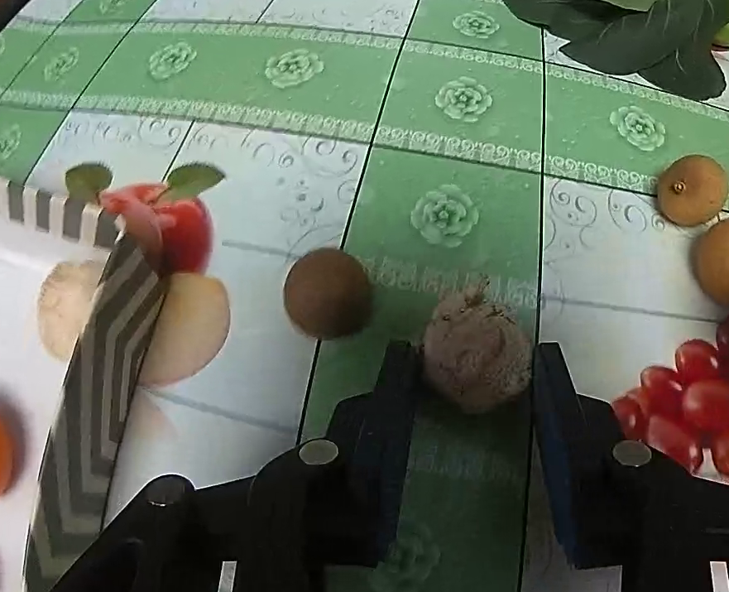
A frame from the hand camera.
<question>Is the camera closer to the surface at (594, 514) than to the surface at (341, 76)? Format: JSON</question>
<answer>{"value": true}</answer>
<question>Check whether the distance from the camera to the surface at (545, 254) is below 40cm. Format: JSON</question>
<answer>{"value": true}</answer>
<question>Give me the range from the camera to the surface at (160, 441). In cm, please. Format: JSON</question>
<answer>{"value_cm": 12.7}</answer>
